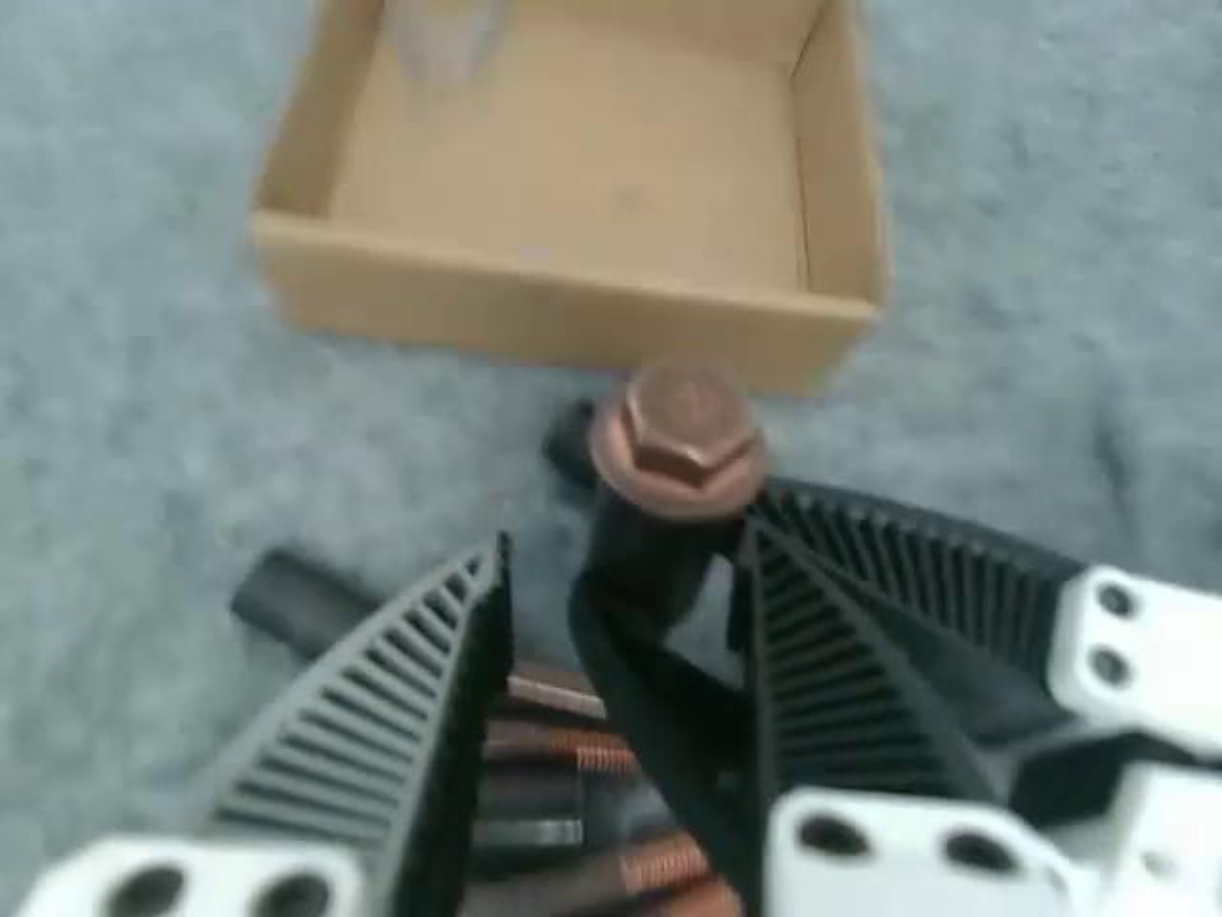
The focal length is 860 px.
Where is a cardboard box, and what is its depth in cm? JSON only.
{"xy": [646, 182], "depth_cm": 25.5}
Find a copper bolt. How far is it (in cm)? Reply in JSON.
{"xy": [676, 447], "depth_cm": 10.6}
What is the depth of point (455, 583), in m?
0.12
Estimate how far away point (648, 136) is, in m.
0.26
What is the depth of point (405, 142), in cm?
24.5
